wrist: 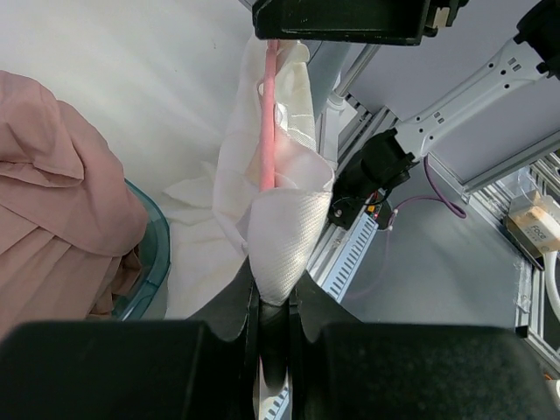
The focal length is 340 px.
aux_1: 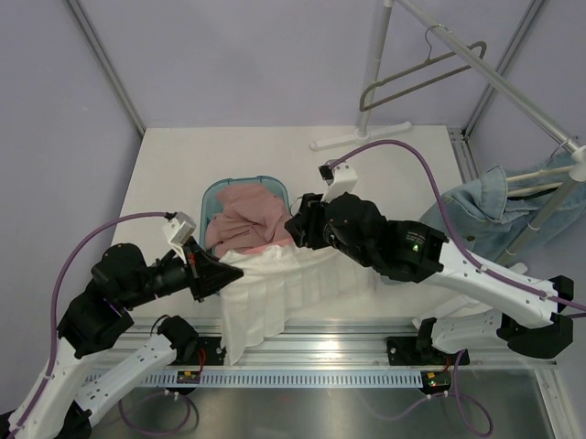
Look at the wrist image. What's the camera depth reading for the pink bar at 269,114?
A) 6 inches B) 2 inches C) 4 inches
A) 6 inches

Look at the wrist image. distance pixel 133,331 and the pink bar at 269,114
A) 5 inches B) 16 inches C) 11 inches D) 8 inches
A) 5 inches

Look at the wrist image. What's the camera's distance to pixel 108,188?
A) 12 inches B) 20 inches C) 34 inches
A) 12 inches

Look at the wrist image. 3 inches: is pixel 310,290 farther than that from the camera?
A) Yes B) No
A) Yes

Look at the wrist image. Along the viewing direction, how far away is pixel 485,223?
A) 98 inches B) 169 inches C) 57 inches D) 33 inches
D) 33 inches

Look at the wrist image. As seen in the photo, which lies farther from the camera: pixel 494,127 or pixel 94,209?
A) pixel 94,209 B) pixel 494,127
B) pixel 494,127

